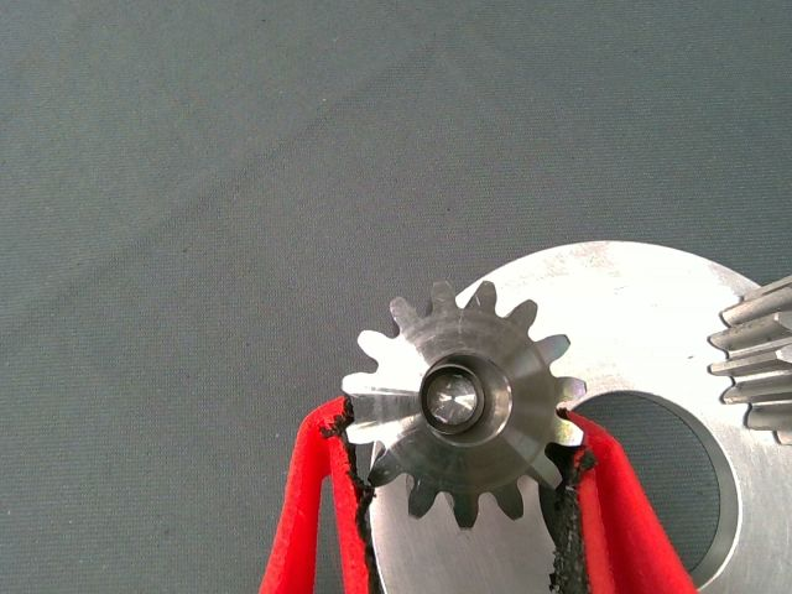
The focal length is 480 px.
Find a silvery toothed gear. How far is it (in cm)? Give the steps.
Pixel: (460, 399)
Edge pixels: (462, 309), (467, 527)
Size in pixels = sqrt((467 - 462)**2 + (527 - 309)**2) = 218 px
True size ~ 3.5 cm
Distance = focal length * true size / size in pixels = 480 * 3.5 / 218 = 7.7 cm
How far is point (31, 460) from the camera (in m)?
0.13
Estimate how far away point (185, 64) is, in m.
0.16
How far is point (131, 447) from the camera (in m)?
0.13
